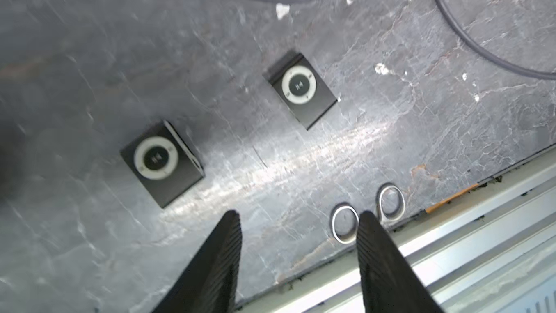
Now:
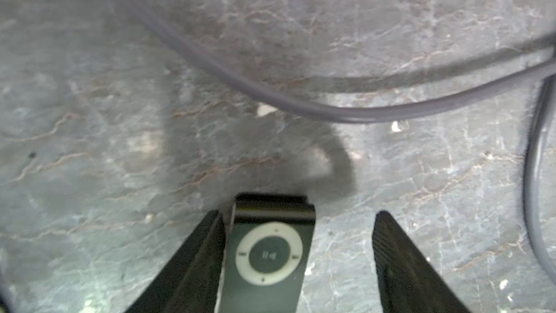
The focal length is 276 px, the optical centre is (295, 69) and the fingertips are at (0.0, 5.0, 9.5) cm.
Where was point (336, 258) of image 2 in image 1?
[351, 86]
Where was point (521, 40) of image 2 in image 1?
out of view
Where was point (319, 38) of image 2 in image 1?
out of view
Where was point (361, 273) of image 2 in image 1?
[370, 92]
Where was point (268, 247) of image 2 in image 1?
[297, 81]
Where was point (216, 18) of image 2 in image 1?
out of view
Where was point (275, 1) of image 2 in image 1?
out of view
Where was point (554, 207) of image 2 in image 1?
[468, 16]
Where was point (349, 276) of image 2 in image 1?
[364, 96]
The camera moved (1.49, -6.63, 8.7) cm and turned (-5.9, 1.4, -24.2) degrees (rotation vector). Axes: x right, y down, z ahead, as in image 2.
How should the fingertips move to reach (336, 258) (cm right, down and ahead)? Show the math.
In image 1: (351, 86)
Lens distortion: small
With the camera's turn undone = (351, 86) rotated by (5.9, -1.4, 24.2) degrees = (338, 78)
Parallax in y = 78 - 258 = -180 px
Pixels from centre = 78 - 69 = 9 px
Depth = (focal length * move down - pixels from centre * move ahead) / parallax = (276 * (-6.63) - 9 * 8.7) / (-180) = (-1829.88 - 78.3) / (-180) = -1908.18 / (-180) = 10.6 cm
Right of the camera ≈ 1.6 cm
Down from the camera ≈ 6.8 cm
Offset = (right, down, depth) - fingertips = (1.6, 6.8, 10.6) - (0.0, 5.0, 9.5) = (1.6, 1.8, 1.1) cm
Between the fingers? no
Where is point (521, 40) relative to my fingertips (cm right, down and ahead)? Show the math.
In image 1: out of view, so can't triangulate
Depth ≈ 10.6 cm
Right of the camera = (x - centre x) * depth / focal length = (521 - 295) * 10.6 / 276 = 8.7 cm
Down from the camera = (y - centre y) * depth / focal length = (40 - 69) * 10.6 / 276 = -1.1 cm
Offset = (right, down, depth) - fingertips = (8.7, -1.1, 10.6) - (0.0, 5.0, 9.5) = (8.7, -6.1, 1.1) cm
Between the fingers? no
